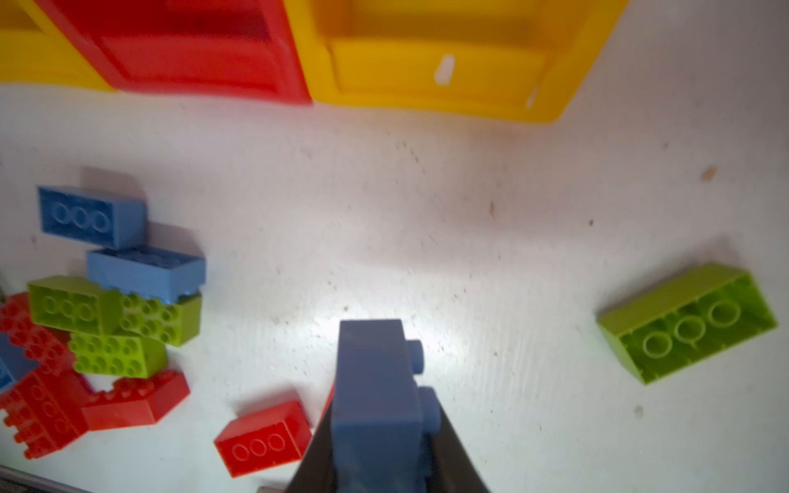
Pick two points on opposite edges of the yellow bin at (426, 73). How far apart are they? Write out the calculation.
Real span ≈ 11.9 cm
Edges: (301, 61), (594, 61)
Span in pixels = 594 - 301 = 293 px
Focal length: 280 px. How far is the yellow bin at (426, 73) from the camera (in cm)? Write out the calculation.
Depth = focal length · real span / span in pixels = 280 · 11.9 / 293 = 11.4 cm
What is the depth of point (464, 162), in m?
0.165
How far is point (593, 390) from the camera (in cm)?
17.6
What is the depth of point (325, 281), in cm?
19.3
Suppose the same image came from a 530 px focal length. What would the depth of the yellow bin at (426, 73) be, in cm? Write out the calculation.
Depth = focal length · real span / span in pixels = 530 · 11.9 / 293 = 21.5 cm
